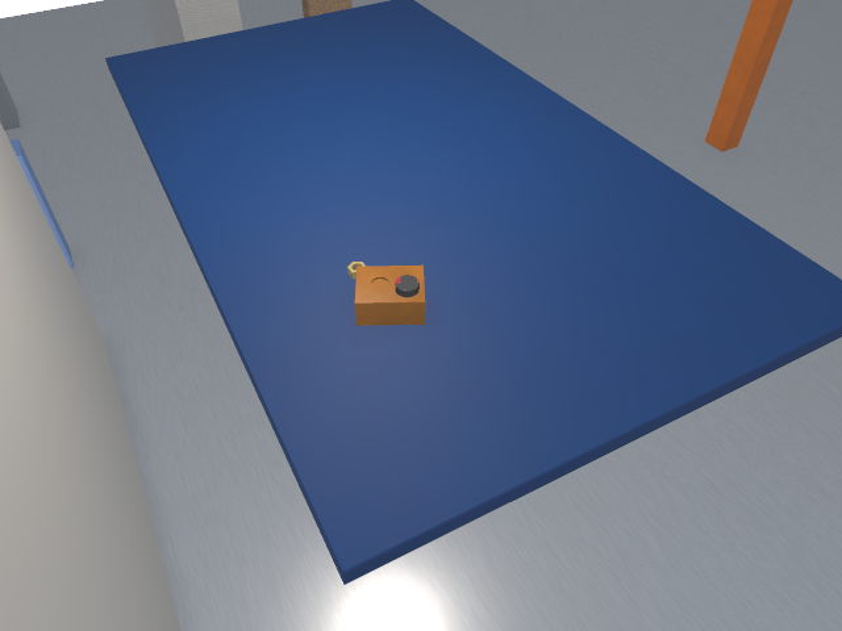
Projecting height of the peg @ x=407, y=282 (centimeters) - 1.2 centimeters
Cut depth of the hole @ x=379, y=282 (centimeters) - 0.3 centimeters
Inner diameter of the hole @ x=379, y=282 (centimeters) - 2.5 centimeters
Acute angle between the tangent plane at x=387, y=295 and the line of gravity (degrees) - 88 deg
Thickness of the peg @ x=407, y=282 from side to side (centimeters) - 3.4 centimeters
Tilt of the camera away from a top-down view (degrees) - 46 deg
